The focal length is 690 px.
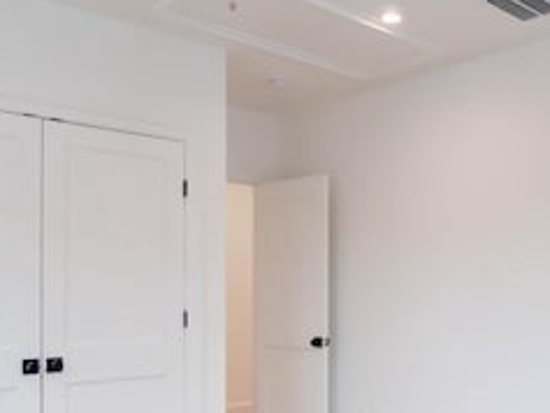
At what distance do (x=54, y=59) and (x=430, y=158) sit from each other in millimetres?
2276

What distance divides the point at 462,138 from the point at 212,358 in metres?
2.11

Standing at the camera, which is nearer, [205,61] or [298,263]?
[205,61]

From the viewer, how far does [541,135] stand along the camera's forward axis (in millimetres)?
3941

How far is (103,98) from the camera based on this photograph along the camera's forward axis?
13.4ft

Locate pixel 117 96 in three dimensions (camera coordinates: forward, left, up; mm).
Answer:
(4138, 807, 563)

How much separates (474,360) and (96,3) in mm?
2908

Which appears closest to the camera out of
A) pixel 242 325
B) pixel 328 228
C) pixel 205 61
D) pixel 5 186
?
pixel 5 186

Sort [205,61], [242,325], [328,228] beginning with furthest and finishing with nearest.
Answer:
[242,325], [328,228], [205,61]

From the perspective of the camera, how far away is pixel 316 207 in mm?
5310

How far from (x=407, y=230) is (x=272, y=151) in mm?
1674

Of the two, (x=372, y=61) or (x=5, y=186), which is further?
(x=372, y=61)

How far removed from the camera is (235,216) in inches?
304

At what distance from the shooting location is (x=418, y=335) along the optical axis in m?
4.58

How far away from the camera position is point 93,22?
413 centimetres

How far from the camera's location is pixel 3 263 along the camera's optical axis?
367 cm

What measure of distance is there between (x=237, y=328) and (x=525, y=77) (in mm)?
4413

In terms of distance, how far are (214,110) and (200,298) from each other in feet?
3.71

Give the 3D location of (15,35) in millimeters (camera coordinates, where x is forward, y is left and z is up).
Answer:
(3899, 1220, 795)

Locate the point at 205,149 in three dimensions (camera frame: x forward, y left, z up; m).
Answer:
(4.37, 0.37, 0.31)

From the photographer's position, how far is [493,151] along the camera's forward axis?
4.23m

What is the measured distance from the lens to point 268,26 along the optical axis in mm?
4141
